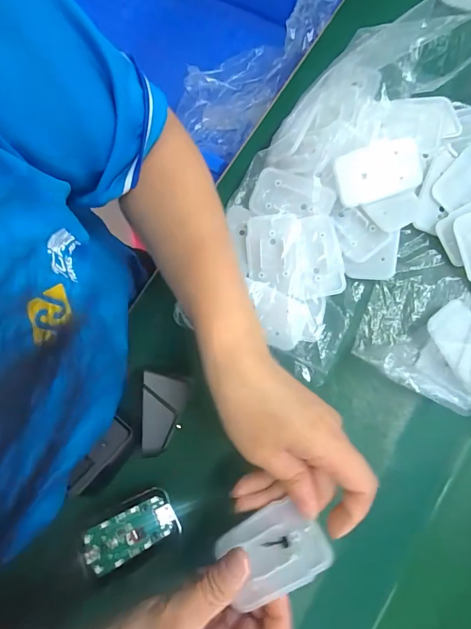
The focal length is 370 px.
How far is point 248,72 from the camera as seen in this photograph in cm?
59.0

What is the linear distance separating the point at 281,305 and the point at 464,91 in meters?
0.258

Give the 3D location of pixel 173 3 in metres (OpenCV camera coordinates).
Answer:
(-0.116, -0.583, 0.696)

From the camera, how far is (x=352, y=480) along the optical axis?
8.23 inches

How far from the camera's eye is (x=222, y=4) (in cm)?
67.5

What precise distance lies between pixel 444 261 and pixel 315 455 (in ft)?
0.721

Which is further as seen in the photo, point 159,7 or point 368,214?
point 159,7

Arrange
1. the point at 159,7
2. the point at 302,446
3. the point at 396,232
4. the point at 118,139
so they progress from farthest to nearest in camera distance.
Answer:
the point at 159,7 > the point at 396,232 > the point at 118,139 > the point at 302,446

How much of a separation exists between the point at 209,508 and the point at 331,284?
210 mm

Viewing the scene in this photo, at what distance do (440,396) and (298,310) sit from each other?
0.400 feet

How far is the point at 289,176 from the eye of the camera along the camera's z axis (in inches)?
12.74

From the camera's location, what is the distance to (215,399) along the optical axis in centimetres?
22.0

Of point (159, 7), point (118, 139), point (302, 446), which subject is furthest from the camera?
point (159, 7)

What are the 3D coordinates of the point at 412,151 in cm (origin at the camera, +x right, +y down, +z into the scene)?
(14.6, -13.5, 30.7)

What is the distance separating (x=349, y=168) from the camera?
0.311 metres

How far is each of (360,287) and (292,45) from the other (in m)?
0.341

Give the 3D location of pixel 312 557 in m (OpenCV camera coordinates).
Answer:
(0.047, 0.146, 0.223)

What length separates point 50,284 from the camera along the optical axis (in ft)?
0.621

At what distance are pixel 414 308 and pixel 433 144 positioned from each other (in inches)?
5.50

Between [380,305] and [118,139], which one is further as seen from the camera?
[380,305]

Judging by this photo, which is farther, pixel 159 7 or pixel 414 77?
pixel 159 7

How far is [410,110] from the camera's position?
1.032 ft

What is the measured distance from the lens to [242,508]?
0.249m
